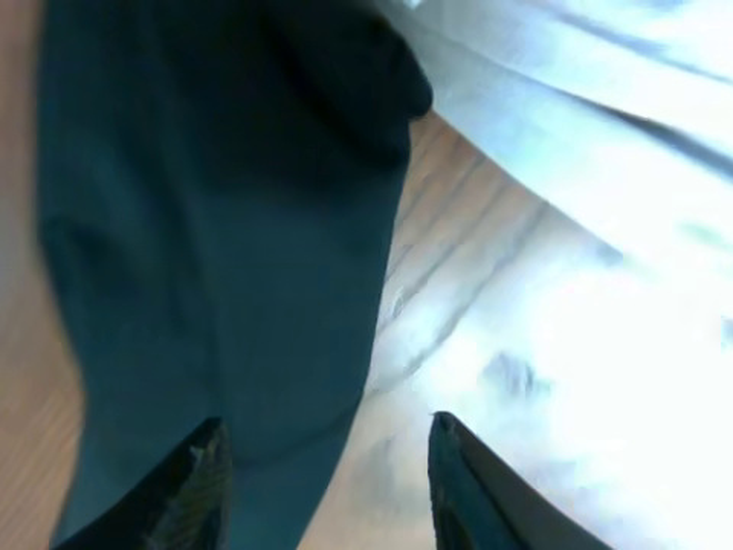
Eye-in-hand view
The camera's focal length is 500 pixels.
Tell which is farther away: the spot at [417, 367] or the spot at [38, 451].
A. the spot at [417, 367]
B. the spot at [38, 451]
B
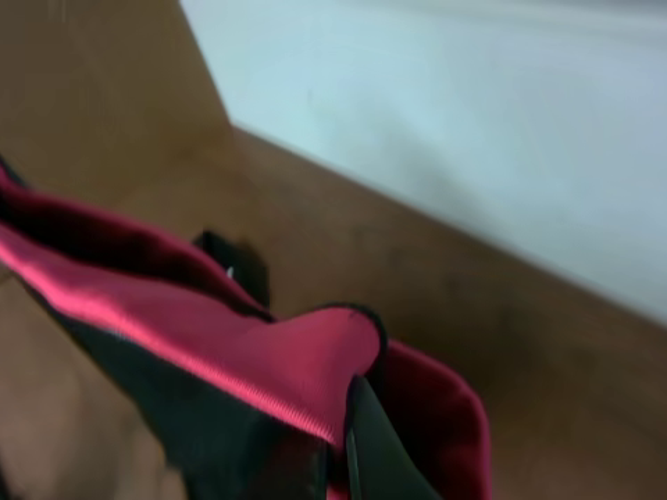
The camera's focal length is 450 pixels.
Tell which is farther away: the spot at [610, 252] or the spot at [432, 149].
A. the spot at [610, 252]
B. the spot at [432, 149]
B
